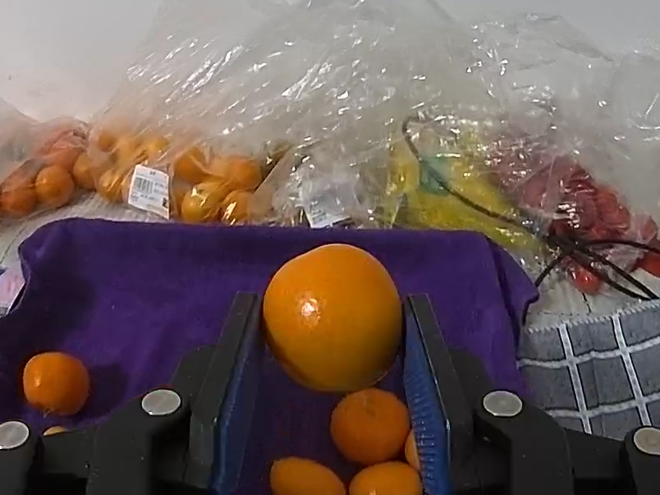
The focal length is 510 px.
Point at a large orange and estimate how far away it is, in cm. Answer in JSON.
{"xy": [332, 318], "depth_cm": 10.3}
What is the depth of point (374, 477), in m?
0.216
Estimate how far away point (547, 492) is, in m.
0.056
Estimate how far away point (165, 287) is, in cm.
35.6
